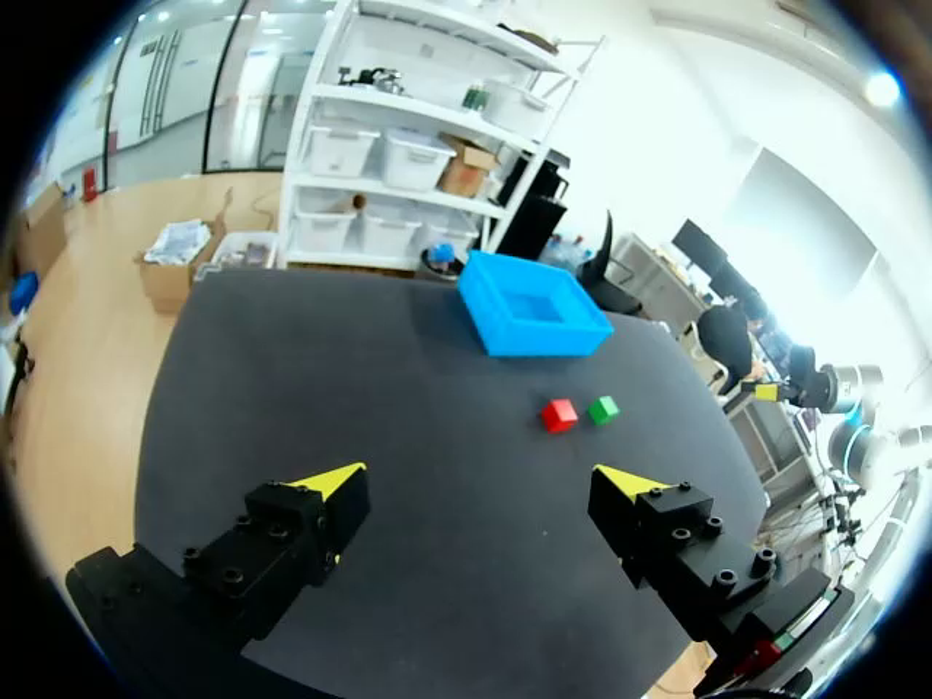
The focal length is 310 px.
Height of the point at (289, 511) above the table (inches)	7
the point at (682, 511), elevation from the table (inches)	9
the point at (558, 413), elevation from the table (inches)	1
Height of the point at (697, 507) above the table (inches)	9
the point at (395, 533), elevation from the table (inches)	0
